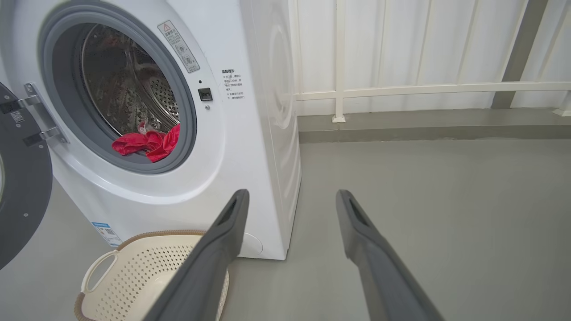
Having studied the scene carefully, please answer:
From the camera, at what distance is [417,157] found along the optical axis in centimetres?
101.1

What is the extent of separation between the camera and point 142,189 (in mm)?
556

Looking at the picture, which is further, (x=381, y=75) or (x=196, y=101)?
(x=381, y=75)

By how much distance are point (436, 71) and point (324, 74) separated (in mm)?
580

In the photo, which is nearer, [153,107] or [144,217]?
[144,217]

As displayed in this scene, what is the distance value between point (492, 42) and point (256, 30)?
52.25 inches

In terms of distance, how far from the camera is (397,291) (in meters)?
0.061

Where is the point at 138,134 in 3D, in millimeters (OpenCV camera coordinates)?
(-381, -116, 567)

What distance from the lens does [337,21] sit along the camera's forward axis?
1033 mm

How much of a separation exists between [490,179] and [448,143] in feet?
1.040

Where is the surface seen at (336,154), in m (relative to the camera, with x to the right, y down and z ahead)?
(0.264, -0.127, 1.118)

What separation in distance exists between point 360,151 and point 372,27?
61.8 cm

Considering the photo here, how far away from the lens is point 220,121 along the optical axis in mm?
413

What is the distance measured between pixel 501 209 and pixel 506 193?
4.18 inches

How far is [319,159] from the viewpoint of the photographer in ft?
3.578

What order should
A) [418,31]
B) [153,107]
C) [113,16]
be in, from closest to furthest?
[113,16] → [153,107] → [418,31]

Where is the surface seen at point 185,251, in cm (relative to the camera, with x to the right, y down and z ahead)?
(-27.4, 19.9, 60.6)

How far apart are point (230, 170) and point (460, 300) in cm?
59.5

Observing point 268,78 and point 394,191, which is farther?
point 394,191

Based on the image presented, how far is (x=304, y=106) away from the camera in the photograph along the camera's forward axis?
1.365m

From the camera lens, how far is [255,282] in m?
0.591

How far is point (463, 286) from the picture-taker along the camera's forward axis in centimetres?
51.1

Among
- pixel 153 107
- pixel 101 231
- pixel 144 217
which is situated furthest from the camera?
pixel 153 107
